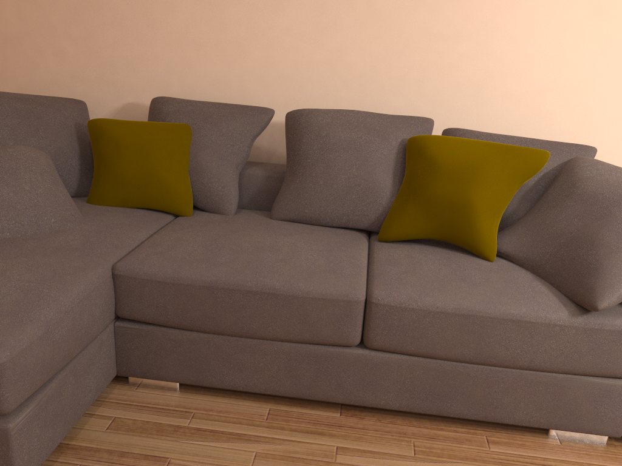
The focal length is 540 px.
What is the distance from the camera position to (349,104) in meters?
3.21

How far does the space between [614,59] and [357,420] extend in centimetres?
240

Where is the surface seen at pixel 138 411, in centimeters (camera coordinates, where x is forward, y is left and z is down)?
(212, 68, 70)

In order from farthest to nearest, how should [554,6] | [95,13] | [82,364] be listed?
[95,13] → [554,6] → [82,364]

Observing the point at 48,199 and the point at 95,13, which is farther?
the point at 95,13

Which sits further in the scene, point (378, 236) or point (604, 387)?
point (378, 236)

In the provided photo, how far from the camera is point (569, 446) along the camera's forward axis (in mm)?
2078

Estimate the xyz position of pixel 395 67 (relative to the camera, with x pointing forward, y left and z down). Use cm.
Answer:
(311, -49, -96)

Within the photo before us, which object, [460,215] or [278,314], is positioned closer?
[278,314]

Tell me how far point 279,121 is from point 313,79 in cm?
32

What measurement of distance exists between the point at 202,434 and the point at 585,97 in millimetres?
2683

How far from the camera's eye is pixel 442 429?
83.6 inches

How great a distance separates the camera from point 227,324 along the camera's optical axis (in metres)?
2.09

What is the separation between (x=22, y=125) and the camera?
8.86 feet

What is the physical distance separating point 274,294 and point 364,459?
2.22 ft

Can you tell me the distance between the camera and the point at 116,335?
2.18 meters

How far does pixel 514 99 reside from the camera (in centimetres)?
309

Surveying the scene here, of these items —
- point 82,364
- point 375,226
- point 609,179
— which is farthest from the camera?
point 375,226

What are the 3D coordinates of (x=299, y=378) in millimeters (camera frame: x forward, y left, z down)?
(2143, 47, 581)

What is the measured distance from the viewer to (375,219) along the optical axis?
2621 mm

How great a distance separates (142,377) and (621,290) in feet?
6.08

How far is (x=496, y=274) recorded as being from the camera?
2.17 m

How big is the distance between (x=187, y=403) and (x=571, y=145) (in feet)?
6.77
